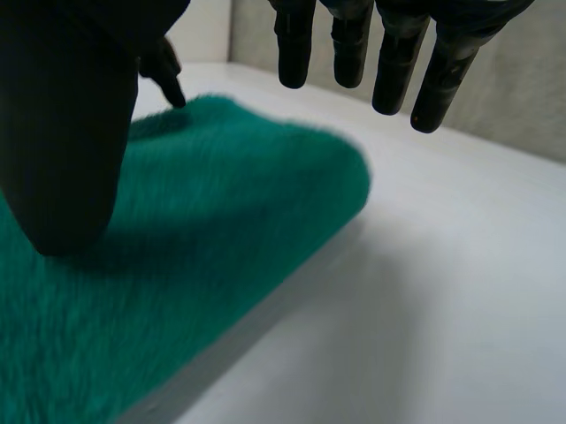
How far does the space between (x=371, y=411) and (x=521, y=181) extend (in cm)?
37.0

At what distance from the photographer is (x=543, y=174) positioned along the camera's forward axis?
434mm

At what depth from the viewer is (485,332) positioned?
0.578 feet

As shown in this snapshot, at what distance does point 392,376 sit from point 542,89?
51.9 centimetres

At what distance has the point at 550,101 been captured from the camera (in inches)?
18.84

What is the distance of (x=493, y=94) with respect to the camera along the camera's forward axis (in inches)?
20.56

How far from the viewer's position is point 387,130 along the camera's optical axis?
49.4 cm

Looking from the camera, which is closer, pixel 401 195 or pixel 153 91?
pixel 401 195

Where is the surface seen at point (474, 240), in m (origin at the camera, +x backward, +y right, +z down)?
(-0.255, 0.143, 0.023)

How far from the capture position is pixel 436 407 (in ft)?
0.45

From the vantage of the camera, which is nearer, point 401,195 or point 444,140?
point 401,195

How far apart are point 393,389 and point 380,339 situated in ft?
0.08

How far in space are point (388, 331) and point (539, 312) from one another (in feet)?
0.32

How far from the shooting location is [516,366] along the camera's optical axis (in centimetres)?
16.1

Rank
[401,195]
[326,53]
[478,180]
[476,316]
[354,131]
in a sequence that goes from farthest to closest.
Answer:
[326,53], [354,131], [478,180], [401,195], [476,316]

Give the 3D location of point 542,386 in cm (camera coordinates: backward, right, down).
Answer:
(-15.3, 11.7, 7.9)

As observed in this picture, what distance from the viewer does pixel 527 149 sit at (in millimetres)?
513

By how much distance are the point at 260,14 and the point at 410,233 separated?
70.3 centimetres

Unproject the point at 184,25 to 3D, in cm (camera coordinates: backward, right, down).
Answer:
(-74.0, -20.5, -39.4)

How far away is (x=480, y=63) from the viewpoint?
0.52 m

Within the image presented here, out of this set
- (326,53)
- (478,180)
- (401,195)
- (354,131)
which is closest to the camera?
(401,195)

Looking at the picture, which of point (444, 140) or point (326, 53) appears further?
point (326, 53)

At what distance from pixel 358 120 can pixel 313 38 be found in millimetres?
280
